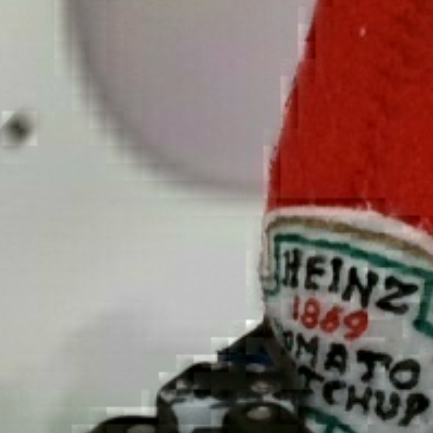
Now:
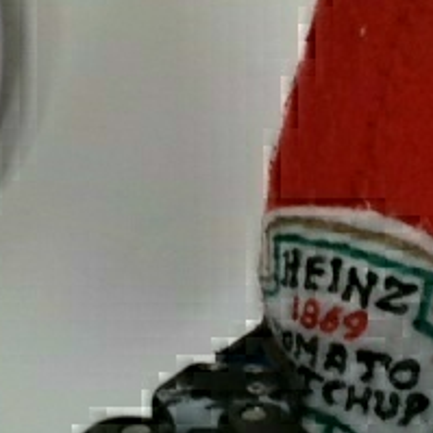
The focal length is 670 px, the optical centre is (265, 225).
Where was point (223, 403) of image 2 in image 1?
on the gripper
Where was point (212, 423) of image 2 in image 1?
moved
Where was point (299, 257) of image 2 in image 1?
moved
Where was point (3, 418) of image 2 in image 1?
out of view
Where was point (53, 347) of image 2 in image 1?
out of view
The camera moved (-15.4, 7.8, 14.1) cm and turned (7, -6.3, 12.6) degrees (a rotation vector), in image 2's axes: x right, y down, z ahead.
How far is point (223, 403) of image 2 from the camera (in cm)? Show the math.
In image 1: it moves with the camera, so can't triangulate
Depth by eye ≈ 11.6 cm
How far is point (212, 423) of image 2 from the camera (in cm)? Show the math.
In image 1: it moved, so can't triangulate
Depth by eye ≈ 11.3 cm
